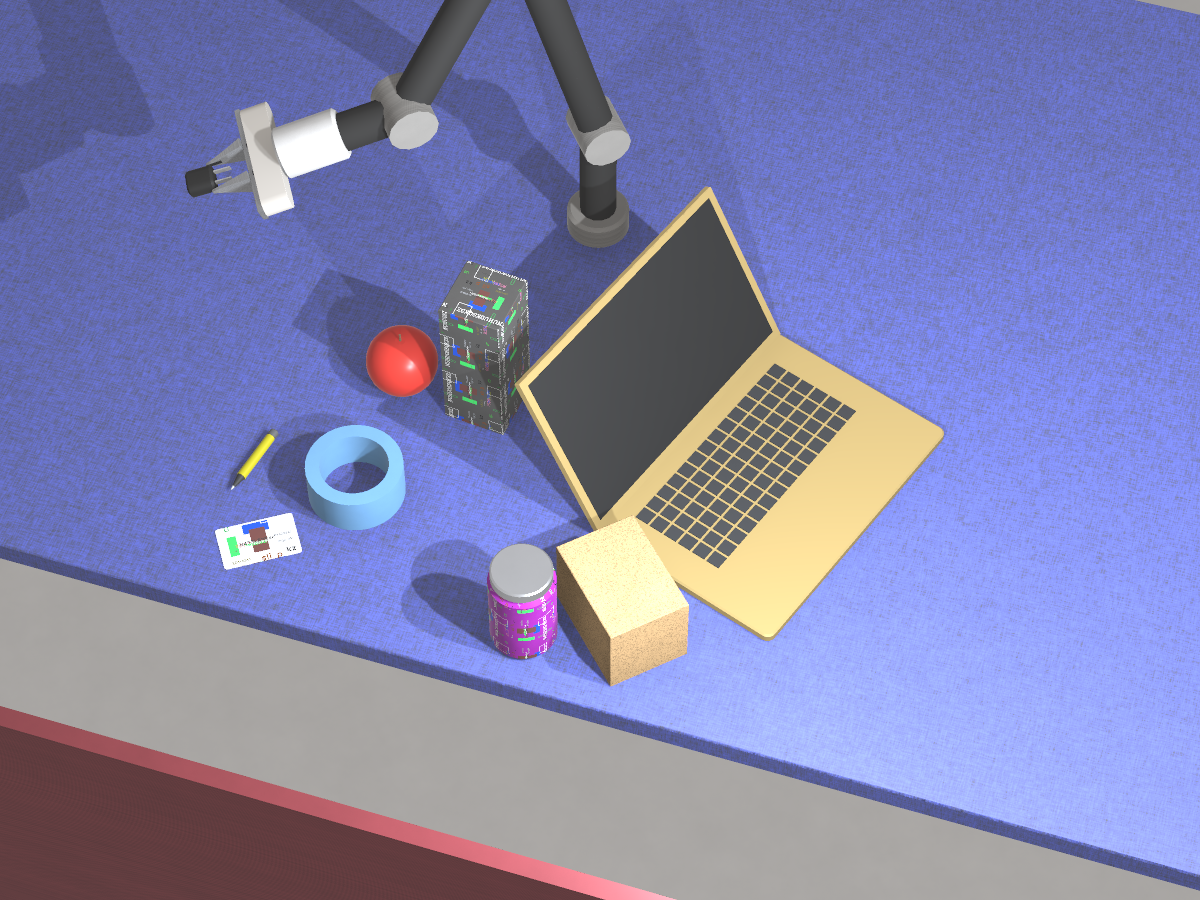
From where the picture was taken, the jar at 522,601 is about three hundred thirteen centimetres away.
Straight-line distance, the card at 258,541 to the laptop at 719,427: fifty-two centimetres.
In camera coordinates, the card at 258,541 has a depth of three hundred thirty-one centimetres.
The distance between the lens and point 1194,22 is three hundred seventy-six centimetres.
Point 606,452 appears at a camera distance of three hundred twenty-nine centimetres.
The distance between the lens and the laptop at 719,427 is three hundred thirty-eight centimetres.
The difference in camera distance, point 722,771 minus the box at 484,346, is seventy-nine centimetres.
